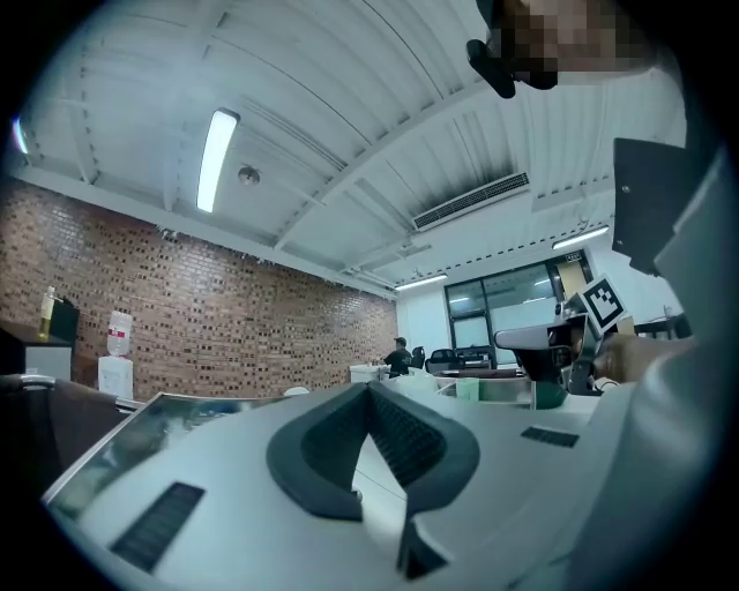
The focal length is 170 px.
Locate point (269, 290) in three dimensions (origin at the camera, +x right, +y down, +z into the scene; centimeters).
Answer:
(-181.1, -6.4, 281.4)

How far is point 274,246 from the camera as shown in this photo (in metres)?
3.03

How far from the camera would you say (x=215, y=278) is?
2139 millimetres

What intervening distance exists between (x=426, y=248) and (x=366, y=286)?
81.43 inches

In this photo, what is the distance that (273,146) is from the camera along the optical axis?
143.5cm

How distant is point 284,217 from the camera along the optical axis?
102.70 inches

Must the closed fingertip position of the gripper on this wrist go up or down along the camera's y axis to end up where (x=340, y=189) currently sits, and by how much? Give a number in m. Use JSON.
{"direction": "up", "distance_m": 1.344}

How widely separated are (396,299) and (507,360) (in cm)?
390.5

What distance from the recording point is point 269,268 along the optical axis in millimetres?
2892

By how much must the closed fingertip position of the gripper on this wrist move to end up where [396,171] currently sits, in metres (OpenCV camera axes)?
(0.310, -1.618, 1.815)

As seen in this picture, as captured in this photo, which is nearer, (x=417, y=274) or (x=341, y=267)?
(x=341, y=267)

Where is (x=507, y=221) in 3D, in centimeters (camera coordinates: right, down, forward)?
(265.6, -143.0, 273.0)

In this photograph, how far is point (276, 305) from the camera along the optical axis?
2.86 meters

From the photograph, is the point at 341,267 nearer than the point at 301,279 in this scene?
No

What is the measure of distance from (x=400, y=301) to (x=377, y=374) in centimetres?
285.3

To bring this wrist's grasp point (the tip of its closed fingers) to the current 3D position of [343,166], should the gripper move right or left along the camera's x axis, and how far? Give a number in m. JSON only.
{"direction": "left", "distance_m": 0.355}

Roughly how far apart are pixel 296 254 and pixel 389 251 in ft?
6.33

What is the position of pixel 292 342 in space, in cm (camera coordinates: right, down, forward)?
(-143.9, 88.4, 293.6)

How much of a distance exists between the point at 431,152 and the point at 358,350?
4091mm

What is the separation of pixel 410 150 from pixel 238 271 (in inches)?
120.37

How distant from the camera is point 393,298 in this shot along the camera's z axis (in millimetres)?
5702

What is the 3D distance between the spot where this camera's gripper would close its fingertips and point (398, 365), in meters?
3.75

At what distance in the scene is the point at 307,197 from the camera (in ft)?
6.65

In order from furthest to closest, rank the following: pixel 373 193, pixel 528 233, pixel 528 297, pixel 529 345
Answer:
pixel 528 297 > pixel 528 233 > pixel 373 193 > pixel 529 345

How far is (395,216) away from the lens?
2.74 meters

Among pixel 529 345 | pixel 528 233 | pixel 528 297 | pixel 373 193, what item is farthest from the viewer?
pixel 528 297
